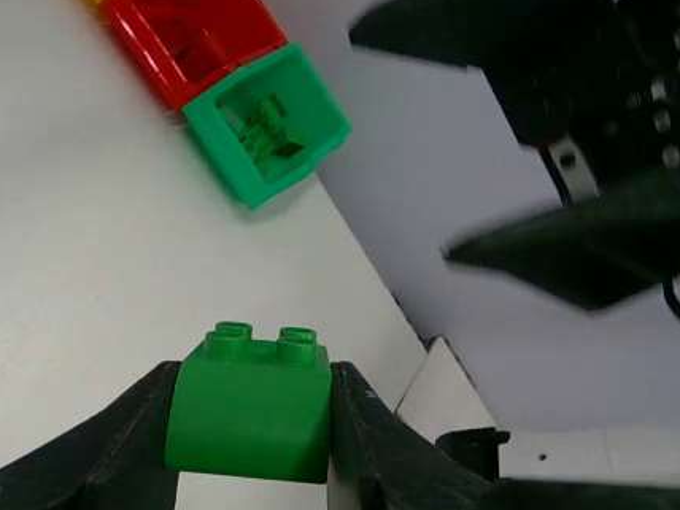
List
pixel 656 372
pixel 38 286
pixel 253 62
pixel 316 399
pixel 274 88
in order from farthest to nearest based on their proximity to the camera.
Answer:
pixel 656 372 → pixel 274 88 → pixel 253 62 → pixel 38 286 → pixel 316 399

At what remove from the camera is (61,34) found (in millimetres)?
554

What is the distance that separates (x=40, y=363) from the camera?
40.7 centimetres

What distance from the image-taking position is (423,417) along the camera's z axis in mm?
753

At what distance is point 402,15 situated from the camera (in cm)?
19.8

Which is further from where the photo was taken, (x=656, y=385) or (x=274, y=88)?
(x=656, y=385)

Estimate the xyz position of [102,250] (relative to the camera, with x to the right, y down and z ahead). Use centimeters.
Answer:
(-19.3, -0.4, 49.0)

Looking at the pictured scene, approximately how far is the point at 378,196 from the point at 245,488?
44.8 centimetres

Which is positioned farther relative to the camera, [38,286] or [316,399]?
[38,286]

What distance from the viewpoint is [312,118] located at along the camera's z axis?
0.73 metres

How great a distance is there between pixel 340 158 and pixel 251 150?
0.636 ft

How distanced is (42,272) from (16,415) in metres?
0.11

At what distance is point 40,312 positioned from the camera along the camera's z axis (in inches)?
16.71

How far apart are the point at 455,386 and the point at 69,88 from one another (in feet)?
1.95

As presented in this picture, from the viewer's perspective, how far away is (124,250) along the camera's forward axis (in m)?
0.51

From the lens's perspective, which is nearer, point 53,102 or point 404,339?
point 53,102

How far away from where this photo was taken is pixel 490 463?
53.4cm

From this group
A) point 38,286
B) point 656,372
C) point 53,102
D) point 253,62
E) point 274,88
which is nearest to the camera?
point 38,286

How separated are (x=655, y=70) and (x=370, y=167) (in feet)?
2.00

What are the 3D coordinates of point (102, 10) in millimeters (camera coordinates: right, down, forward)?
(-223, -230, 579)

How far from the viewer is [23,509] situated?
0.06 m

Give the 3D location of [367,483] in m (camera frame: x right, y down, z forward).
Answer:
(0.003, 0.029, 0.077)

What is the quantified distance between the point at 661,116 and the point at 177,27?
0.53 meters
